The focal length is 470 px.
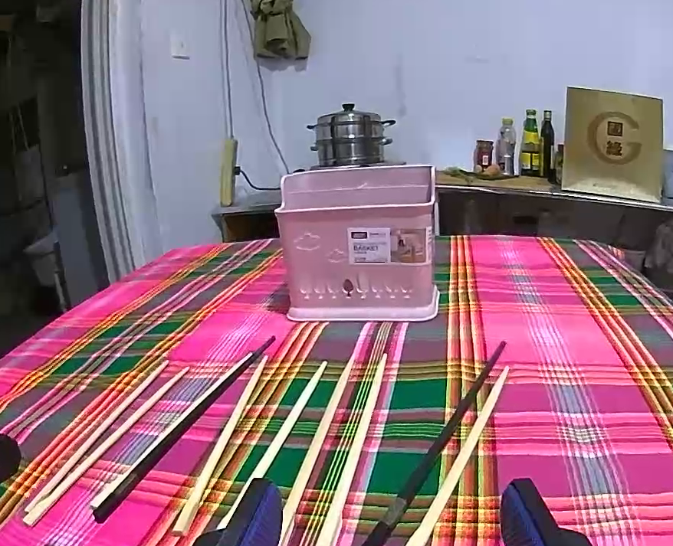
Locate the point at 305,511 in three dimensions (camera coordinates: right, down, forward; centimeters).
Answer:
(-1.7, 11.5, 21.0)

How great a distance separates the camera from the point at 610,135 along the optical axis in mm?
1115

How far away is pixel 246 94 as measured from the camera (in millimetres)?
1699

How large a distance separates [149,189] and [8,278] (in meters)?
2.176

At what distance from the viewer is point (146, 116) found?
1287 millimetres

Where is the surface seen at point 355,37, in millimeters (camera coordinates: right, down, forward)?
(50, -960, 1739)

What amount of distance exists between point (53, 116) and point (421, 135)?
2.334m

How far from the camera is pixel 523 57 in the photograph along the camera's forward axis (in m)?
1.531

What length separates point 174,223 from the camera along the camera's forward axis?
143.7 centimetres

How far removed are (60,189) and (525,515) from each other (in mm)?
2208

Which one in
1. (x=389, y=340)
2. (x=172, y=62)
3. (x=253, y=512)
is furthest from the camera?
(x=172, y=62)

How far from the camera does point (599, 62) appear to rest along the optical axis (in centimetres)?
142.4

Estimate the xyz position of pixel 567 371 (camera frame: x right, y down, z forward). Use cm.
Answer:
(16.8, 6.8, 31.0)

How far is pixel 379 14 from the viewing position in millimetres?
1679

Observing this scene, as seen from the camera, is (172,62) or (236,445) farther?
(172,62)

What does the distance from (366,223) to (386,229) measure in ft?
0.062

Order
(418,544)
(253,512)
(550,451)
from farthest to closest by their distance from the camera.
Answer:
(550,451)
(418,544)
(253,512)

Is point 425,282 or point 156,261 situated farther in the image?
point 156,261

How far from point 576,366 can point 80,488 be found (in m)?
0.355

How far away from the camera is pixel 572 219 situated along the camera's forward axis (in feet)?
4.982

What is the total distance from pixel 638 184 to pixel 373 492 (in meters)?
1.281

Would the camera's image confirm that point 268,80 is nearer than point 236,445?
No

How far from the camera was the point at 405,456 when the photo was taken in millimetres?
242
